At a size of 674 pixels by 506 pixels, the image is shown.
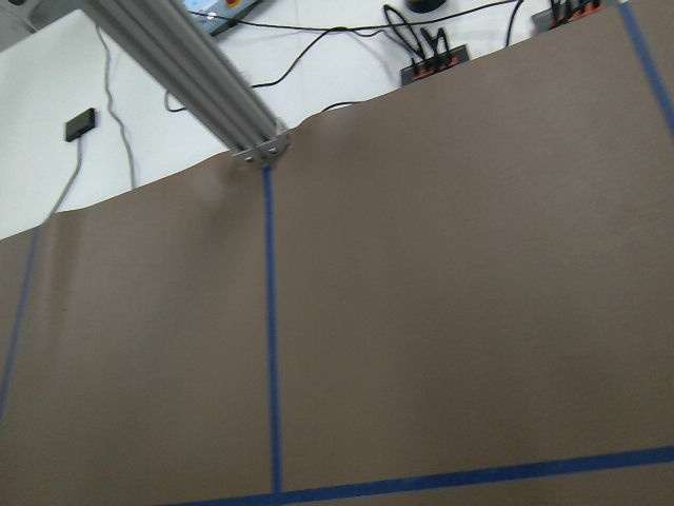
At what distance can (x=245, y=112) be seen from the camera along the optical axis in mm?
546

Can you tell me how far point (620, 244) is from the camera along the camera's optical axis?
0.401 metres

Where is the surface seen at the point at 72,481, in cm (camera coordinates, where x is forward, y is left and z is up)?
(61.8, 33.9, -29.4)

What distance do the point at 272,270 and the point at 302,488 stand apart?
0.771ft

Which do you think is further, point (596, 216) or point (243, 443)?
point (243, 443)

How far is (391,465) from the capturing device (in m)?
0.433

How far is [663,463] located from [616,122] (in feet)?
0.924

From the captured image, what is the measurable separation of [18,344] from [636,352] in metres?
0.843

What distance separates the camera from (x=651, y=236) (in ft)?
1.287

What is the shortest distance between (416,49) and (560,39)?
0.852ft

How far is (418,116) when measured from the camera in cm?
54.1

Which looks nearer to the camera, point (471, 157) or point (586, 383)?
point (586, 383)

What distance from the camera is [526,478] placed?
0.380m

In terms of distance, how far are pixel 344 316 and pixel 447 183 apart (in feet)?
0.566

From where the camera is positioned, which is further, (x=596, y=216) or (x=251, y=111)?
(x=251, y=111)

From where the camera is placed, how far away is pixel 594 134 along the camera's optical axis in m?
0.440

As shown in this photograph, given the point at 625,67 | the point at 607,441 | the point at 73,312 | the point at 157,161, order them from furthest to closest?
the point at 157,161, the point at 73,312, the point at 625,67, the point at 607,441

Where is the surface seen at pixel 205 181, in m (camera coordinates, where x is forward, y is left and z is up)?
(0.678, 0.183, 0.097)

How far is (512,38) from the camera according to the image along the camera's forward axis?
615 millimetres

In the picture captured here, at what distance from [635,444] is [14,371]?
0.826m

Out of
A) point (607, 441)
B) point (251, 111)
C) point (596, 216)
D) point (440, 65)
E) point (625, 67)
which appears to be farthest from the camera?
point (440, 65)

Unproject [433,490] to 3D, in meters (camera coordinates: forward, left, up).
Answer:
(0.409, -0.081, -0.202)

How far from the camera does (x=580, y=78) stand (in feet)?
1.521
